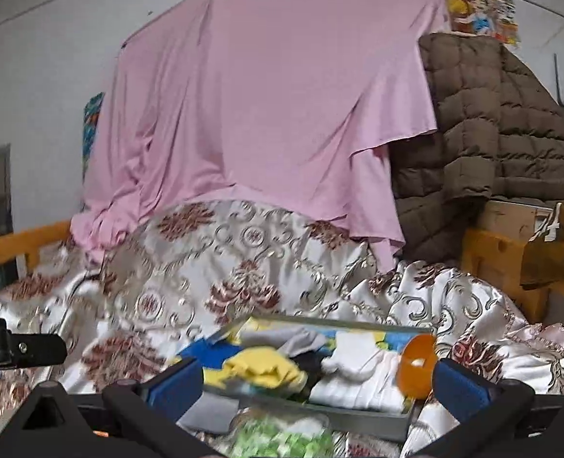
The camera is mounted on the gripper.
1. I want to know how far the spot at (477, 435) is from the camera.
Somewhere near 5.5 cm.
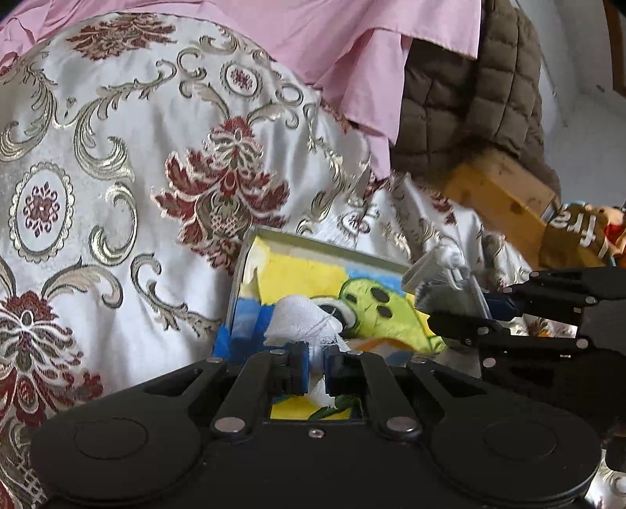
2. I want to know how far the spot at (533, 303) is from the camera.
Somewhere near 14.9 cm.
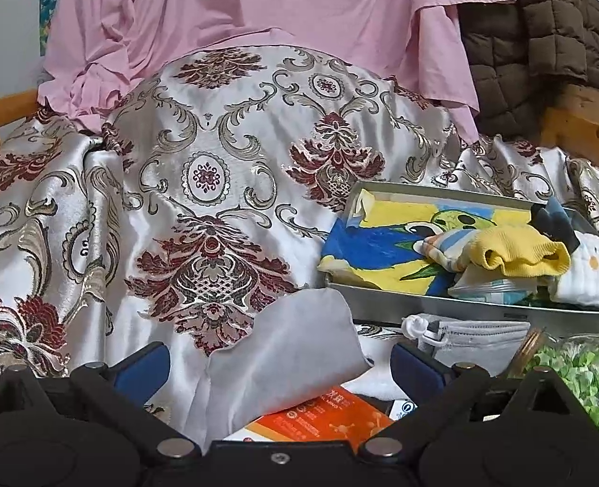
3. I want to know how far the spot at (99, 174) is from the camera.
Somewhere near 29.7 cm.
